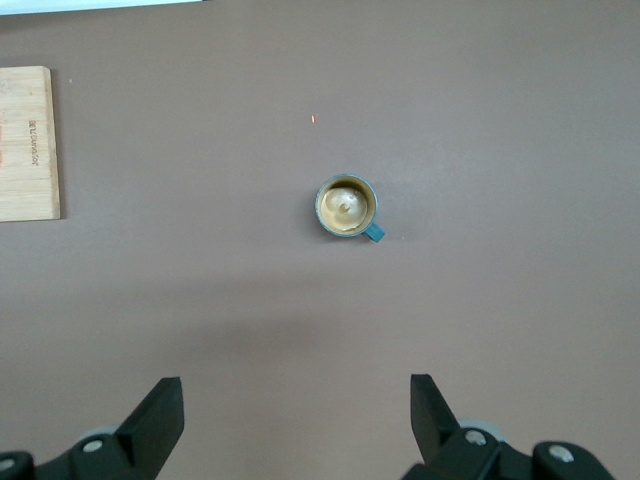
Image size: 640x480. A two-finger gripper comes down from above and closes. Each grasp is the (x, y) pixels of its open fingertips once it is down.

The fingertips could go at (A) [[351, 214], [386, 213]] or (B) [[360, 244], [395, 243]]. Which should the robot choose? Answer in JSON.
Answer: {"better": "A", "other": "slips"}

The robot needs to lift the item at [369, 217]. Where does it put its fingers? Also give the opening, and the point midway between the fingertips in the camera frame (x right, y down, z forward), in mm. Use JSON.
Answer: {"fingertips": [[356, 240], [373, 184]], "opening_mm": 90, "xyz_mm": [65, -44, 590]}

